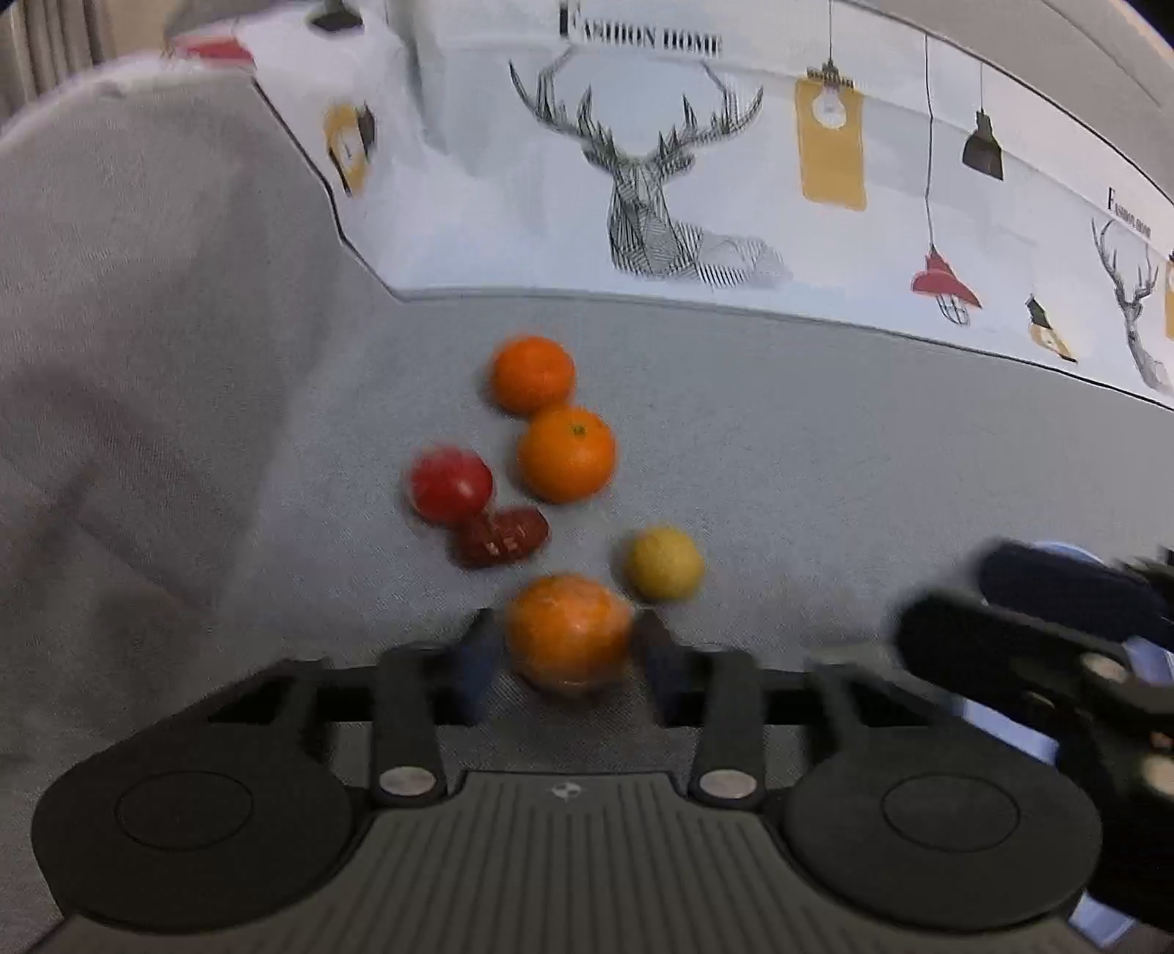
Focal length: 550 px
the red round fruit at pixel 450,485/the white deer-print sheet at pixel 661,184 farther from lens ... The white deer-print sheet
width of the small yellow fruit at pixel 665,563 in scene ... 0.027 metres
width across the red date ... 0.020 metres
length (the red date) ... 0.036 metres
the small yellow fruit at pixel 665,563 depth ... 0.182 metres
